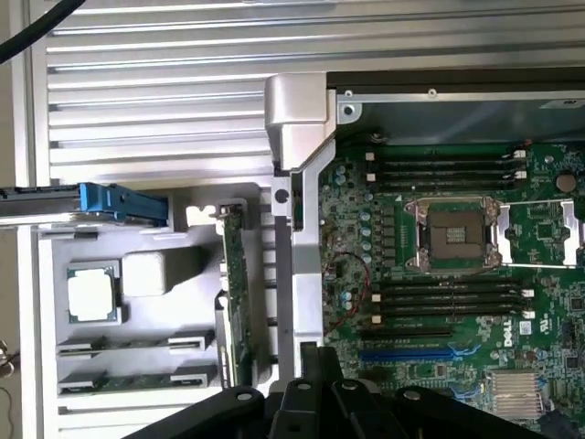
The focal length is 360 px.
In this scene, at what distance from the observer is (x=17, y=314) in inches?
15.12

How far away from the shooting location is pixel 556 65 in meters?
0.379

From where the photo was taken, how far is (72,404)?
37.4 centimetres

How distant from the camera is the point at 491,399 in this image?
1.157ft

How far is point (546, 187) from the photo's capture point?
361 millimetres

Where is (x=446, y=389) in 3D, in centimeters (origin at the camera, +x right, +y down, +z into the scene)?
(15.3, 16.3, 35.2)

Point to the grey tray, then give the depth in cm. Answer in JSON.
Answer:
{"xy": [61, 256], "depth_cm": 37.0}

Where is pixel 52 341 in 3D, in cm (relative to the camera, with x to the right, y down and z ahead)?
(-25.2, 12.4, 37.5)

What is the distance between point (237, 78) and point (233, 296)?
0.232 metres

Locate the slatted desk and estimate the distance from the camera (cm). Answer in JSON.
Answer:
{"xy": [155, 91], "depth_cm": 38.3}

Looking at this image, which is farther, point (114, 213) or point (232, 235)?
point (232, 235)

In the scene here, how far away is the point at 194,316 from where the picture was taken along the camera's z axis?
14.55 inches

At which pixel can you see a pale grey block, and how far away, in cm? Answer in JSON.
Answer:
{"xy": [159, 270], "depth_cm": 23.4}

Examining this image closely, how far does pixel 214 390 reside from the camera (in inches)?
14.57

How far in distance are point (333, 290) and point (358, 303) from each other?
0.029 meters

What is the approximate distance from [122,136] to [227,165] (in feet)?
0.383

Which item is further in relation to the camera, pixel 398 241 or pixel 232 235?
pixel 398 241

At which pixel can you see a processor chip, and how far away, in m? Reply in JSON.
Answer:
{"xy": [92, 294], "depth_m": 0.356}

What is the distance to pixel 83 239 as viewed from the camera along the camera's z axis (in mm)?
368

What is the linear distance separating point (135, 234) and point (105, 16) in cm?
24.1
